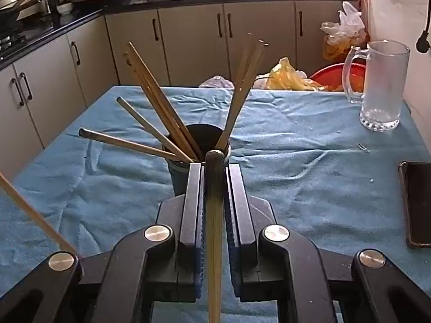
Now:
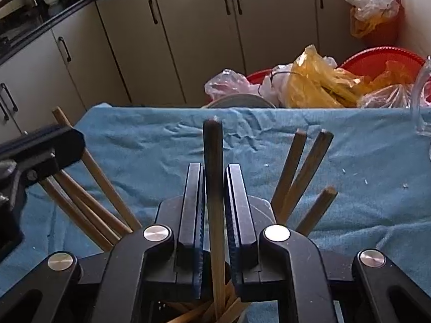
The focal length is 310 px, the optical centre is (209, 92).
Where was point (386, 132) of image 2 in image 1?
[330, 104]
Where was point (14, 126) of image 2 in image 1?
[27, 112]
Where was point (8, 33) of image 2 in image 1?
[25, 33]
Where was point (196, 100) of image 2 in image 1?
hidden
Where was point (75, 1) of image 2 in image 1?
[88, 13]
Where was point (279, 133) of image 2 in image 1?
[254, 102]
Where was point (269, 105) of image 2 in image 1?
hidden
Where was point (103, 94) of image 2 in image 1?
hidden
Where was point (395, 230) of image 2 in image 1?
[329, 153]
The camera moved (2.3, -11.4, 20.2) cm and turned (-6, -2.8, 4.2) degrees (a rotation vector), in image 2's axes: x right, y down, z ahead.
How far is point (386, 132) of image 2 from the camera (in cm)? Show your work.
In image 1: (330, 104)
Lens distortion: too large to triangulate
Depth by eye ≈ 38.7 cm
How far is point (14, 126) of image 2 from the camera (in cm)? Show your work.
In image 1: (27, 112)
Lens distortion: too large to triangulate
Depth by eye ≈ 101.8 cm
